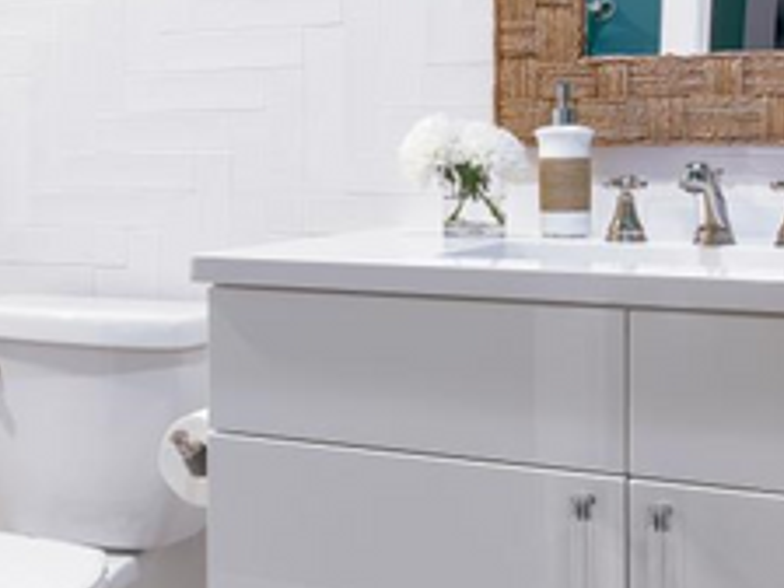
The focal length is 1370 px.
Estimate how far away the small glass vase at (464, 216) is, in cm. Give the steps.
Edges: (442, 222), (506, 222)
Physical size ≈ 8.6 cm
Size in pixels = 506 - 442 = 64 px
Depth = focal length · physical size / size in pixels = 1370 · 8.6 / 64 = 184.1 cm
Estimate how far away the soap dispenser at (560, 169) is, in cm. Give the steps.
Edges: (564, 79), (564, 238)
Physical size ≈ 20.2 cm
Size in pixels = 238 - 79 = 159 px
Depth = focal length · physical size / size in pixels = 1370 · 20.2 / 159 = 174.1 cm
